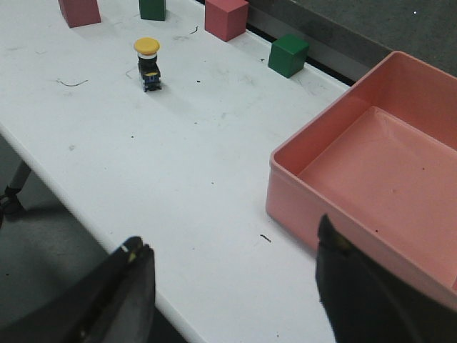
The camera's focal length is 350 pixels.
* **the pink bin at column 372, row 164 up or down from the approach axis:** Down.
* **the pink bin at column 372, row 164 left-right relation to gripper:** Right.
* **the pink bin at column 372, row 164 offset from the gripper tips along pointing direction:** 14.9 in.
